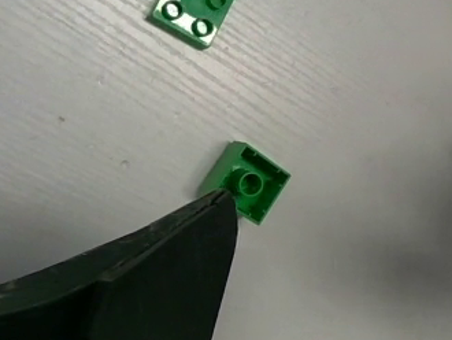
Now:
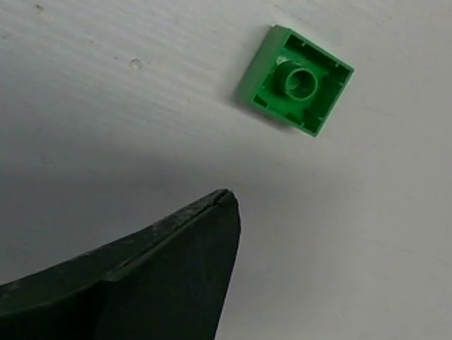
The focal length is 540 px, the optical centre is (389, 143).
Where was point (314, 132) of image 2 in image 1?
[258, 221]
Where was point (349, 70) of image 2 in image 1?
[287, 175]
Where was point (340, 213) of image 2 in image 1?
[272, 295]
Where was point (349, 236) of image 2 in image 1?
[279, 316]
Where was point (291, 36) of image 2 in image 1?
[245, 148]
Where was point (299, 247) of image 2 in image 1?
[236, 323]
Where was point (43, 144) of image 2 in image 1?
[43, 222]
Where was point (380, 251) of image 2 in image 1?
[304, 332]
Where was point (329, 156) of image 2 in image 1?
[266, 246]
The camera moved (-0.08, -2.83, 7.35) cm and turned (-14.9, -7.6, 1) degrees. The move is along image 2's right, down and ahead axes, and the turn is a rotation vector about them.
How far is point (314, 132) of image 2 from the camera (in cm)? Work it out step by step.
Same point in image 1: (258, 221)
Lens distortion: small
Corrected for the turn = (258, 221) rotated by (14.9, 7.6, -1) degrees = (333, 81)
Shift in y = 81 - 132 = -51 px
Pixels from centre = 81 - 143 = -62 px
Depth = (focal length * move down - pixels from centre * move ahead) / shift = (540 * (-2.83) - (-62) * 7.35) / (-51) = (-1528.2 - (-455.7)) / (-51) = -1072.5 / (-51) = 21.0 cm
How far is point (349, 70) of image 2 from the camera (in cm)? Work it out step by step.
Same point in image 1: (287, 175)
Lens distortion: small
Corrected for the turn = (287, 175) rotated by (14.9, 7.6, -1) degrees = (358, 35)
Shift in y = 35 - 70 = -35 px
Pixels from centre = 35 - 143 = -108 px
Depth = (focal length * move down - pixels from centre * move ahead) / shift = (540 * (-2.83) - (-108) * 7.35) / (-35) = (-1528.2 - (-793.8)) / (-35) = -734.4 / (-35) = 21.0 cm
